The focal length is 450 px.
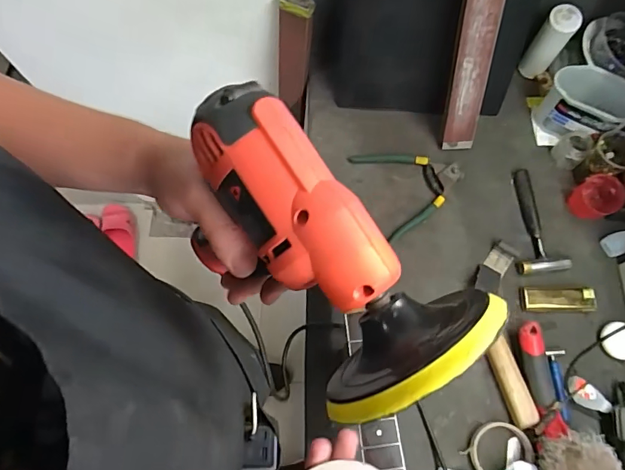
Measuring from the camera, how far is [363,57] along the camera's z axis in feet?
2.536

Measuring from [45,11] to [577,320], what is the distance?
3.382ft

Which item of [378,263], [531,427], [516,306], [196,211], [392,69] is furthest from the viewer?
[392,69]

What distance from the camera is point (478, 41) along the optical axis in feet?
2.061

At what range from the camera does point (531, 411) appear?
614 mm

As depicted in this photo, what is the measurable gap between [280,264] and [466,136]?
0.579m

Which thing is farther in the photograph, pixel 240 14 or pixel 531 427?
pixel 240 14

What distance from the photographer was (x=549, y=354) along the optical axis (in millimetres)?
654

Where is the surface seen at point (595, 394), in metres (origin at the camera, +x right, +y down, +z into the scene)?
(0.407, 0.228, 0.618)

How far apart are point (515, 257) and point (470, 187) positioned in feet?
0.449

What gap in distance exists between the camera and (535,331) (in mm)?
633

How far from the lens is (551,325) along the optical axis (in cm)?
67.3

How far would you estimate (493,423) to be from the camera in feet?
2.055

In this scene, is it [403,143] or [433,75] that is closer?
[433,75]

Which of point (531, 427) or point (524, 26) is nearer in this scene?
point (531, 427)

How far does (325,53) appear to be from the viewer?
804mm

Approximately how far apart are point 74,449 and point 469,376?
0.589m

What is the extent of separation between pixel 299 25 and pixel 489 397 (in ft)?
2.141

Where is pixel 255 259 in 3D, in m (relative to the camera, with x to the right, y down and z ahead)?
(-0.039, 0.017, 0.306)

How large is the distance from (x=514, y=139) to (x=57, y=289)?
2.511ft

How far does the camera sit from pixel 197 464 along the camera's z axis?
0.900 feet

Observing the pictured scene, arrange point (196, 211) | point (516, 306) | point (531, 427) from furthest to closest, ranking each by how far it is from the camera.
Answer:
point (516, 306), point (531, 427), point (196, 211)

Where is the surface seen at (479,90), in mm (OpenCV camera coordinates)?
(258, -221, 682)
